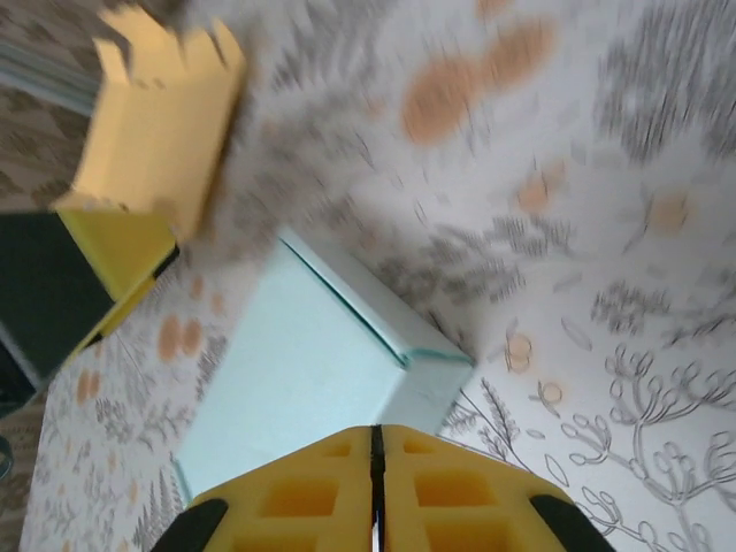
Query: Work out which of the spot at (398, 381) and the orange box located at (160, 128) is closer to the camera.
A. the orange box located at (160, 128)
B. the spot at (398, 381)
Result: B
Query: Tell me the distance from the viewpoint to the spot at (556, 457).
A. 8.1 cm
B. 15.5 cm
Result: B
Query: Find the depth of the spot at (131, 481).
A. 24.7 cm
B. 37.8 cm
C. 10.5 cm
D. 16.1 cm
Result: B
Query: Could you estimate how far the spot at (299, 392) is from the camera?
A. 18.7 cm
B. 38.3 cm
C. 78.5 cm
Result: A
